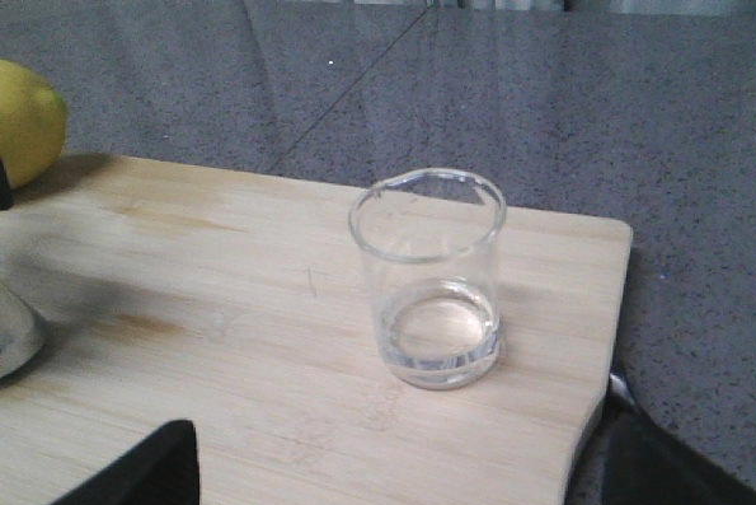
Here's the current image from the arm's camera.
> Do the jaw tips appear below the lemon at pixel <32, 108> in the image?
yes
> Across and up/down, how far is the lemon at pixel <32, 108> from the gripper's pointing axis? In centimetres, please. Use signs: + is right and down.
-19, -5
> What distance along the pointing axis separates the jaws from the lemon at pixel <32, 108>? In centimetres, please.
23
